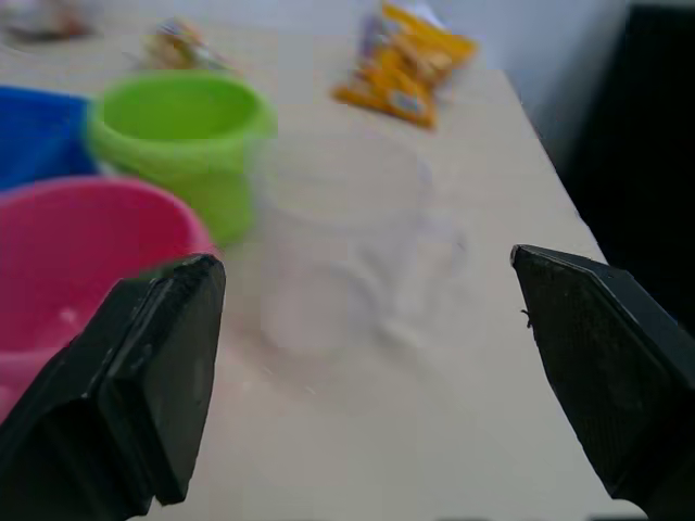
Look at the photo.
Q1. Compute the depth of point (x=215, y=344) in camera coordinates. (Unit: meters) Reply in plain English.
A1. Relative to the camera, point (x=215, y=344) sits at a depth of 0.091 m.

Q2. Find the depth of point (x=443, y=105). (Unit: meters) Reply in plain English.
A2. Along the camera's viewing axis, point (x=443, y=105) is 0.525 m out.

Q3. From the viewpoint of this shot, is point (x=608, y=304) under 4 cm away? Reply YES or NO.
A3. NO

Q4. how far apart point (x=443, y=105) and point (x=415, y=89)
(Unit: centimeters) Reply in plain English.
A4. A string stretched from point (x=443, y=105) to point (x=415, y=89) would measure 8.1 cm.

